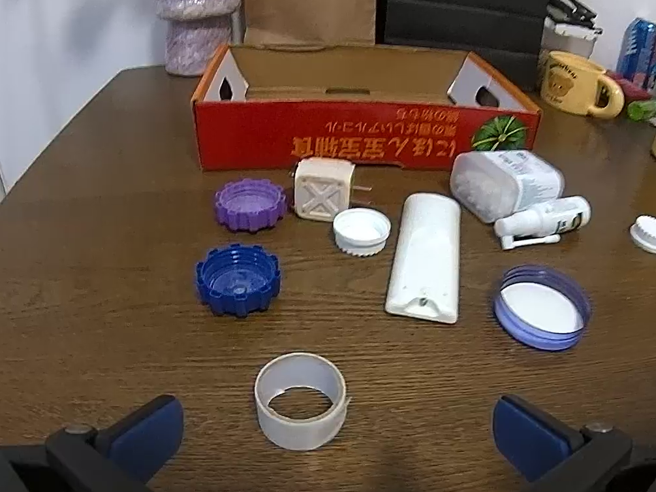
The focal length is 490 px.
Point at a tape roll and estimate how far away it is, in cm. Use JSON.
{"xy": [285, 372], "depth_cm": 25.2}
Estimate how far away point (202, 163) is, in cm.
43.4
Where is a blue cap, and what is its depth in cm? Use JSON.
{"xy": [238, 278], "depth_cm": 31.0}
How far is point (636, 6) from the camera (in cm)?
71.2
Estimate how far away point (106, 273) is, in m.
0.327
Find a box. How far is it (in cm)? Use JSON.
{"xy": [267, 106], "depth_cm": 40.3}
